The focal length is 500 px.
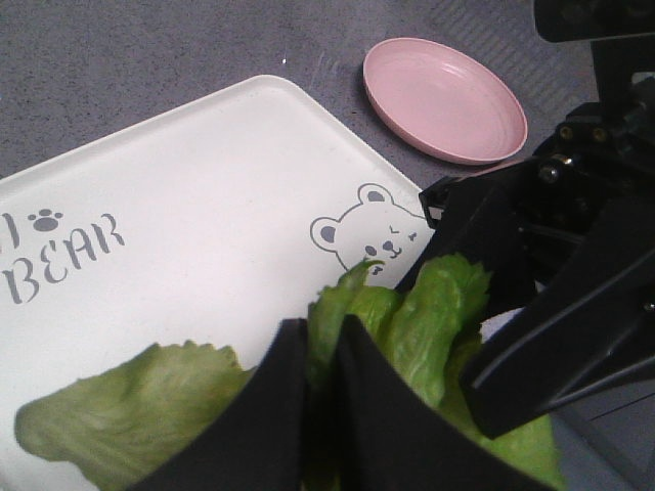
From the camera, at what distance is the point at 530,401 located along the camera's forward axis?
13.7 centimetres

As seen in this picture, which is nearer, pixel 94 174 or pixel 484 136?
pixel 94 174

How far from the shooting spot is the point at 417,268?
0.568 ft

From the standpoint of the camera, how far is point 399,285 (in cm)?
16.9

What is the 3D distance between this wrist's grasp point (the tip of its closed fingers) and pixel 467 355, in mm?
52

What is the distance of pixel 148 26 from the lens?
52.9cm

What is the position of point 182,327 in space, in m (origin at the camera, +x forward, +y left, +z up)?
(0.340, 0.089, -0.069)

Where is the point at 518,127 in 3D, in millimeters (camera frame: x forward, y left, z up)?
(578, -229, 110)

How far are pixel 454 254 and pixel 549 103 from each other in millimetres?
590

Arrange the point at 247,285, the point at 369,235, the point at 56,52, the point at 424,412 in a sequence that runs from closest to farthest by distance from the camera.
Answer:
the point at 424,412, the point at 247,285, the point at 369,235, the point at 56,52

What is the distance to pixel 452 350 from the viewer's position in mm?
150

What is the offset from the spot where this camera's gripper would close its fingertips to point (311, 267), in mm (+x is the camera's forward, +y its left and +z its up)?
(280, 4, -4)

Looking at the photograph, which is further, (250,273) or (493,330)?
(250,273)

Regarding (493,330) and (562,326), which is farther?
(493,330)

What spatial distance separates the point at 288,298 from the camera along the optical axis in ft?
1.236

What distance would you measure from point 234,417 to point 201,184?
0.355 metres

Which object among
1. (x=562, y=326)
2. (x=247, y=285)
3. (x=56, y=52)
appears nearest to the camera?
(x=562, y=326)

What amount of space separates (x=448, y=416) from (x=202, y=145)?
353 mm

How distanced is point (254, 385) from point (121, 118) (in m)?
0.406

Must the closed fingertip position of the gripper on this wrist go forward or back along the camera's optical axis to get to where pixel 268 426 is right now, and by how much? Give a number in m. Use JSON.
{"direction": "back", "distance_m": 0.046}

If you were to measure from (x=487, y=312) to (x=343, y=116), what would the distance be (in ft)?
1.242

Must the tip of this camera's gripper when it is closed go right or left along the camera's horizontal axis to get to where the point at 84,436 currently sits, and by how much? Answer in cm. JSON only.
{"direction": "left", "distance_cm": 5.4}

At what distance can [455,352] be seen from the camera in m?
0.150

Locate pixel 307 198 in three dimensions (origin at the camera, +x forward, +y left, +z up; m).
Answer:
(0.442, 0.008, 0.022)

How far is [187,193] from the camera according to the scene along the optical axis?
40.7 centimetres

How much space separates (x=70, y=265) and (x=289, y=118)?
24.5cm

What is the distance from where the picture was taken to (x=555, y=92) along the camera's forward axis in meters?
0.695
